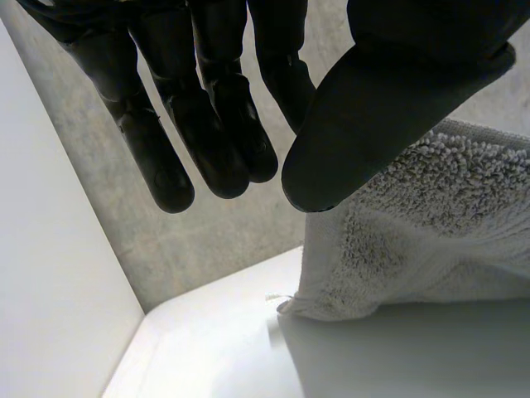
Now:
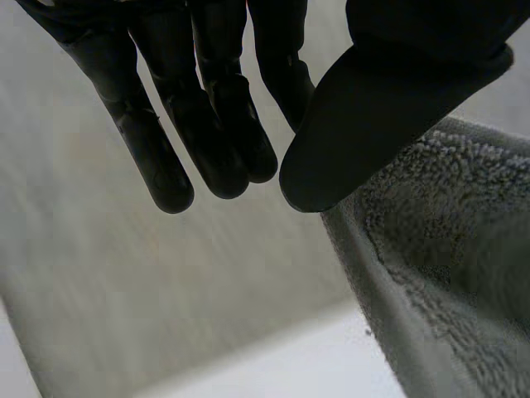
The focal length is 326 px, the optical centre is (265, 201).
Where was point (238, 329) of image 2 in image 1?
[275, 242]
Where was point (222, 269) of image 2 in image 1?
[259, 193]
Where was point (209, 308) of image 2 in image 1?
[250, 225]
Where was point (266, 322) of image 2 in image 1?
[297, 237]
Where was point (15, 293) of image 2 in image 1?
[105, 214]
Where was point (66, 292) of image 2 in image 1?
[141, 212]
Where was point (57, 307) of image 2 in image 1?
[135, 224]
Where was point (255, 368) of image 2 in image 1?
[288, 266]
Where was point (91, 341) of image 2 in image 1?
[162, 250]
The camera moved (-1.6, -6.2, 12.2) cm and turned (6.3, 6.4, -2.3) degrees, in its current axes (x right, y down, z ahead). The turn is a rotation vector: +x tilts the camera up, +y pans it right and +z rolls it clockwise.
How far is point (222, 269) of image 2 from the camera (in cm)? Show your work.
In image 1: (259, 193)
Lens distortion: small
Without the rotation = (259, 193) rotated by (-6.3, -6.4, 2.3) degrees = (222, 228)
Shift in y = 228 − 269 = -41 px
Pixels from centre = 228 − 201 = 27 px
Depth = (focal length × move down − pixels from centre × move ahead) ÷ shift = (326 × (-6.2) − 27 × 12.2) ÷ (-41) = (-2021.2 − 329.4) ÷ (-41) = -2350.6 ÷ (-41) = 57.3 cm
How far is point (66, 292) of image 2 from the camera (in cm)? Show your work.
In image 1: (141, 212)
Lens distortion: small
Without the rotation = (141, 212) rotated by (-6.3, -6.4, 2.3) degrees = (95, 244)
Shift in y = 244 − 292 = -48 px
Pixels from centre = 244 − 201 = 43 px
Depth = (focal length × move down − pixels from centre × move ahead) ÷ shift = (326 × (-6.2) − 43 × 12.2) ÷ (-48) = (-2021.2 − 524.6) ÷ (-48) = -2545.8 ÷ (-48) = 53.0 cm
